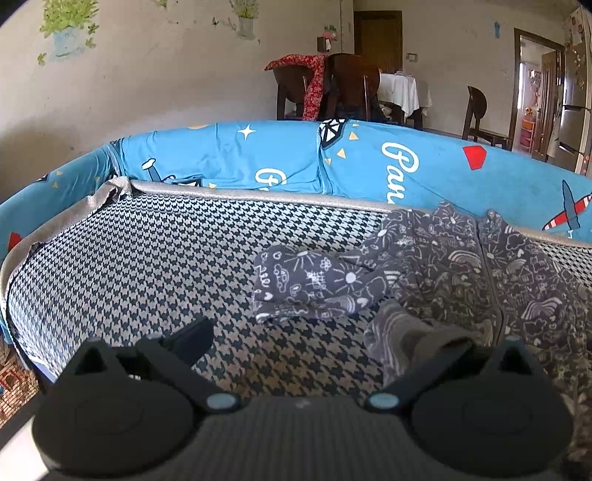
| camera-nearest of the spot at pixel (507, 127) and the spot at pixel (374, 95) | the spot at pixel (374, 95) |
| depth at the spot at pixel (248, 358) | 29.1 cm |
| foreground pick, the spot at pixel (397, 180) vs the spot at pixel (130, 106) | the spot at pixel (397, 180) |
